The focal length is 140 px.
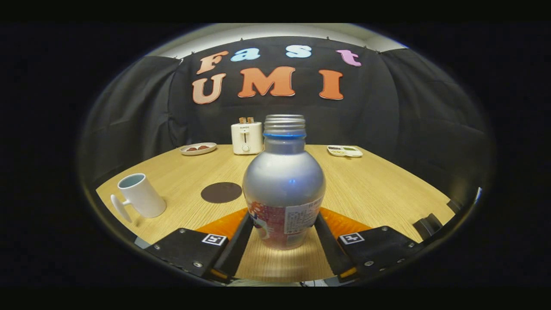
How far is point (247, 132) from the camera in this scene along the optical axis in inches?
25.33

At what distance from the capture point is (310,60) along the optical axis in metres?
0.72

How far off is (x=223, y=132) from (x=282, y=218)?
97.7 cm

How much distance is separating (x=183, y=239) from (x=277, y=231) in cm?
8.3

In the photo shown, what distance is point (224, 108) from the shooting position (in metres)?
0.89

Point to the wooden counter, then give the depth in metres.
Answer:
(379, 189), 0.299 metres

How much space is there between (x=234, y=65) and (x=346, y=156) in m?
1.04

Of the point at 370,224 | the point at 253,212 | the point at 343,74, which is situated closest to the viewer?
the point at 253,212

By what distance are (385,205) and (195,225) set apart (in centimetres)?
39.2

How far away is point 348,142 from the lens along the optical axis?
88.0 centimetres

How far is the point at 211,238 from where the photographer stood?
2.75 inches

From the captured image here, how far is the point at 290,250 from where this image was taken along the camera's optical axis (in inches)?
5.86

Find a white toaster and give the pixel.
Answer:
(246, 138)

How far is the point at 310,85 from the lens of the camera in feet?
2.60

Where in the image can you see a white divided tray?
(345,150)

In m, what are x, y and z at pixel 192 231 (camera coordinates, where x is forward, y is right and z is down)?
(0.072, -0.065, 0.063)

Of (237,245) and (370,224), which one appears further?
(370,224)

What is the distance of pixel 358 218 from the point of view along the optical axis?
0.20 m

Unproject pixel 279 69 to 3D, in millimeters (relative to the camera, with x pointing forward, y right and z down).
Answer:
(768, 0, -692)

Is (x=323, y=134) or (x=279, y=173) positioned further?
(x=323, y=134)
